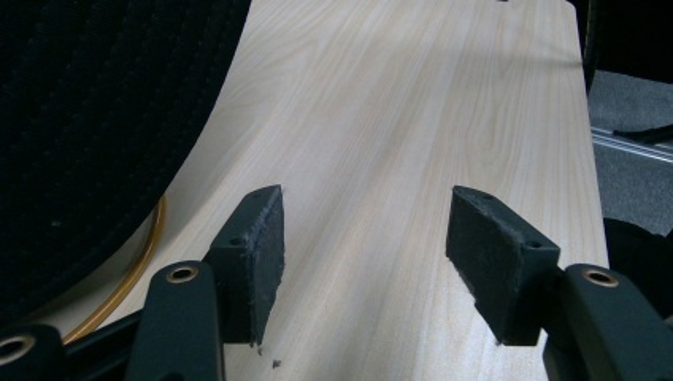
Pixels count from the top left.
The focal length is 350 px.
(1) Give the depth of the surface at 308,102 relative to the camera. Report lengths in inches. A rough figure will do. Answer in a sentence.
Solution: Seen from the camera, the surface at 308,102 lies at a depth of 10in.
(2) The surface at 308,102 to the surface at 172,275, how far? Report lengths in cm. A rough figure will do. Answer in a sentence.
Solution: From the surface at 308,102 to the surface at 172,275 it is 21cm.
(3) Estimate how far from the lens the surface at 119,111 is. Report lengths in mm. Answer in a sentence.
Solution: Relative to the camera, the surface at 119,111 sits at a depth of 116mm.
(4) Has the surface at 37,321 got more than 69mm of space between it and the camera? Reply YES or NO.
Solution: YES
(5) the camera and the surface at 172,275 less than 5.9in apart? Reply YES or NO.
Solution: YES
